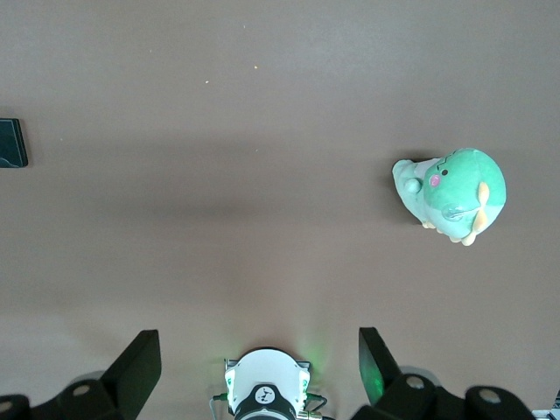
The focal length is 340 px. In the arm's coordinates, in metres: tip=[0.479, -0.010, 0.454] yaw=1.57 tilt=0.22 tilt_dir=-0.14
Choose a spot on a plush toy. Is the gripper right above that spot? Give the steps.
Plush toy: at (453, 192)
Spot straight below the gripper: (280, 161)
Error right in the picture ≈ 0.229 m
Error up in the picture ≈ -0.011 m
Picture right, in the arm's axes = (cos(yaw), sin(yaw)) = (cos(1.57), sin(1.57)) = (0.001, 1.000)
Picture up, in the arm's axes = (-sin(yaw), cos(yaw)) = (-1.000, 0.001)
Move = error right * picture right + error up * picture up = 0.229 * (0.001, 1.000) + (-0.011) * (-1.000, 0.001) = (0.011, 0.229) m
New position = tip + move = (0.479, -0.010) + (0.011, 0.229) = (0.490, 0.219) m
Length of the move = sqrt(0.011^2 + 0.229^2) = 0.229 m
Lined up (within 0.02 m)? 0.229 >= 0.02, so no
